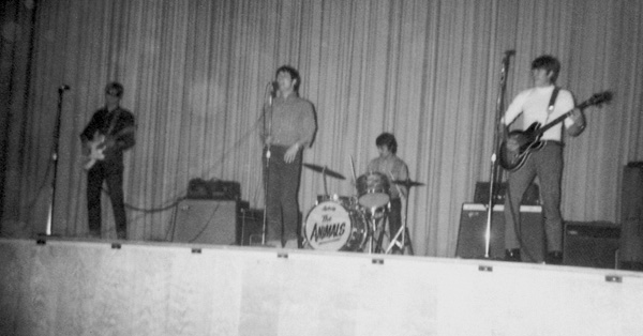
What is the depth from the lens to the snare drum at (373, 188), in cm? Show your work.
Edge pixels: (373, 172), (373, 208)
Real size across the line of sight ≈ 32.5 cm
Apparent size = 208 − 172 = 36 px
Focal length ≈ 600 px
Depth = focal length × real size ÷ apparent size = 600 × 32.5 ÷ 36 = 541.7 cm
